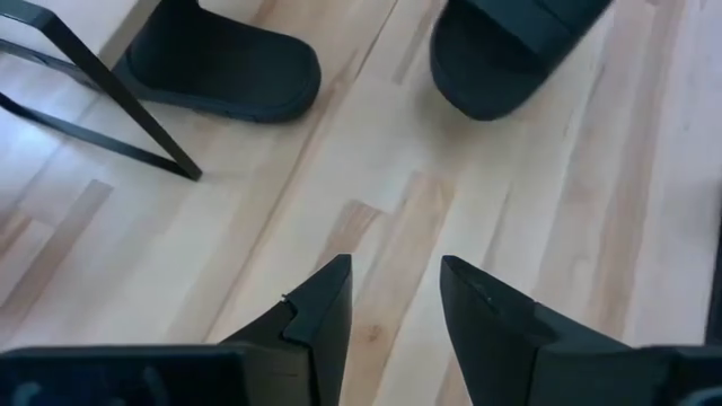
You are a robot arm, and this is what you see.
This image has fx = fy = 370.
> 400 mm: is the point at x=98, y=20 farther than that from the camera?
No
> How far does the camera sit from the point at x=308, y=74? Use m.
0.340
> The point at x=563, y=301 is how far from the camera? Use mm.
316
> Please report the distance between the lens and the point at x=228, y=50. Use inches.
13.6
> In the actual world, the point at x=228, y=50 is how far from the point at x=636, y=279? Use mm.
432
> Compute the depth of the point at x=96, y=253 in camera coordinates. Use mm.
310
